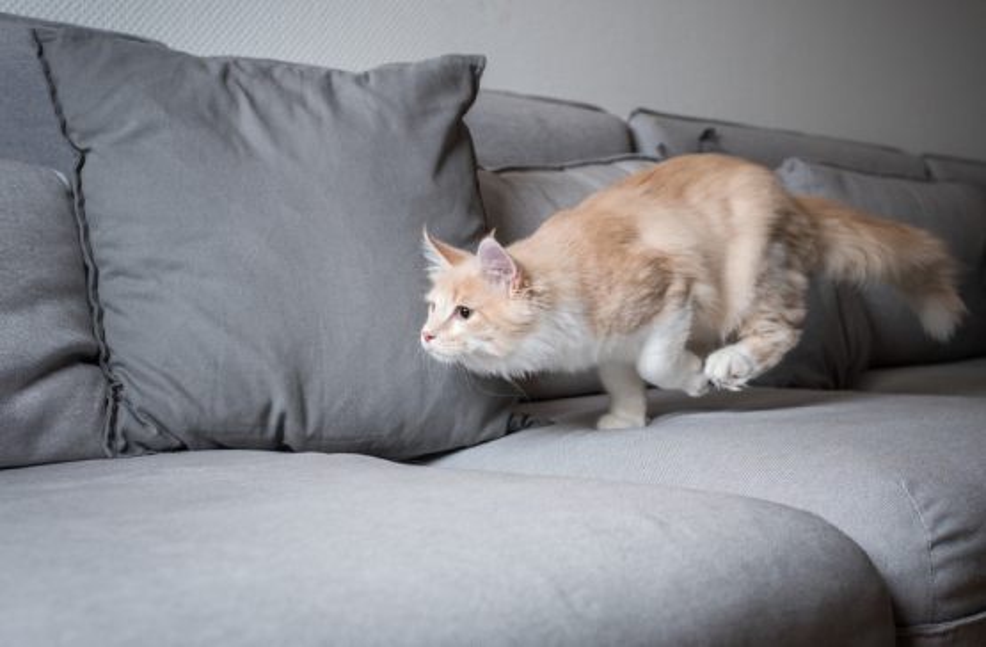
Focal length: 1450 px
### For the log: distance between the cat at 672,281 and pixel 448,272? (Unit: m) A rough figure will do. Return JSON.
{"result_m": 0.3}

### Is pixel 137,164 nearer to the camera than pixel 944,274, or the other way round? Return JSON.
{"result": "pixel 137,164"}

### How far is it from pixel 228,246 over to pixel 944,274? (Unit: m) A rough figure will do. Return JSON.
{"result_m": 1.0}

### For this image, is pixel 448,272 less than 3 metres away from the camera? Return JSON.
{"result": true}

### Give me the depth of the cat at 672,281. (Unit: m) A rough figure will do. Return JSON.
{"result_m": 1.8}

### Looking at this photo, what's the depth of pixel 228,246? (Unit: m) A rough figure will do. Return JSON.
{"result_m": 1.7}

